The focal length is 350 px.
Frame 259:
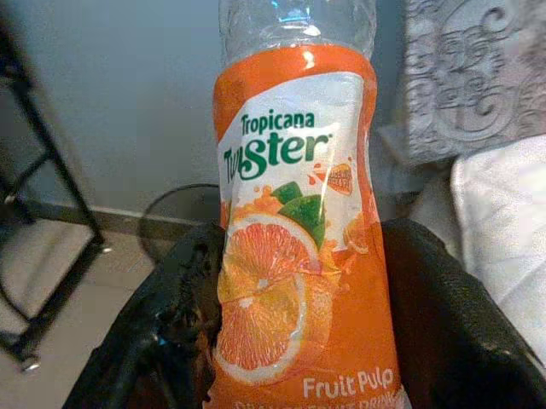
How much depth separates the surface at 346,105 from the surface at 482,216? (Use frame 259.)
29 cm
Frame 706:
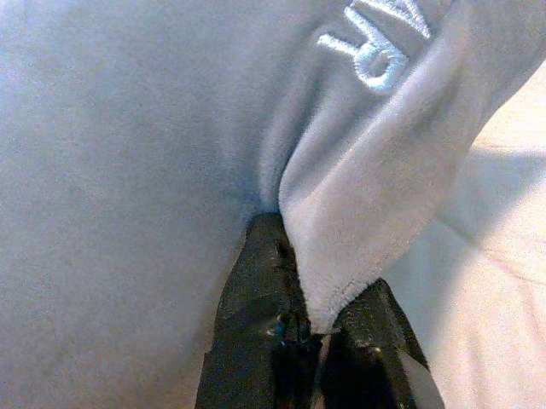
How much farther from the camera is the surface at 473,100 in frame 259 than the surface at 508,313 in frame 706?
18 cm
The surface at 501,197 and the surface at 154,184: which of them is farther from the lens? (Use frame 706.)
the surface at 501,197
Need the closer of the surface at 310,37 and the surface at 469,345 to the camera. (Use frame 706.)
the surface at 310,37
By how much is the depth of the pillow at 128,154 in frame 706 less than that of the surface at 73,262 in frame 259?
80 cm
